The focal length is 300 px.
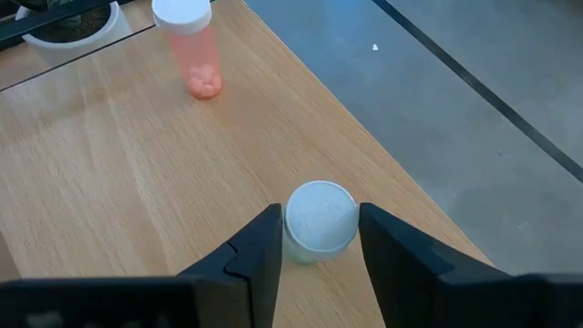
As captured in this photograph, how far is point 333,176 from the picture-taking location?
0.175 meters

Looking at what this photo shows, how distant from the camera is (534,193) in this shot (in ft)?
4.166

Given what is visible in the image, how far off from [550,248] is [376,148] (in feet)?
4.667

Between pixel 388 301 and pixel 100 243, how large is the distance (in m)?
0.142

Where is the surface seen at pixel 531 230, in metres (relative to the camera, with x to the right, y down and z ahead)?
(0.961, 0.271, 1.195)

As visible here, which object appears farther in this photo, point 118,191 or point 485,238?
point 485,238

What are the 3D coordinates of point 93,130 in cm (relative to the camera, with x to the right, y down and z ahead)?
(-12.1, -2.0, 17.1)

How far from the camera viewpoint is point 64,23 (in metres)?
0.286

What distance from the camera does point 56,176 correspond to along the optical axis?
158mm

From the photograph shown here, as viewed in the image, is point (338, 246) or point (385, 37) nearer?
point (338, 246)

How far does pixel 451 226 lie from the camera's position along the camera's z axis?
16.9 centimetres

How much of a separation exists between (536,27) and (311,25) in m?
1.349

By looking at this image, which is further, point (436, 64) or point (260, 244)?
point (436, 64)

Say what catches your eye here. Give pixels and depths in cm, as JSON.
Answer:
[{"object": "pink bottle", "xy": [194, 50], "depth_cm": 15.2}, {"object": "green bottle", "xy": [320, 217], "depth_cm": 10.0}]

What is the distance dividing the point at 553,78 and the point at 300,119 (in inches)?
78.88

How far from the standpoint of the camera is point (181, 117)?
18.0cm

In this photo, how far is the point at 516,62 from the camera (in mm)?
1598

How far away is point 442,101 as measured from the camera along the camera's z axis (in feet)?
4.684
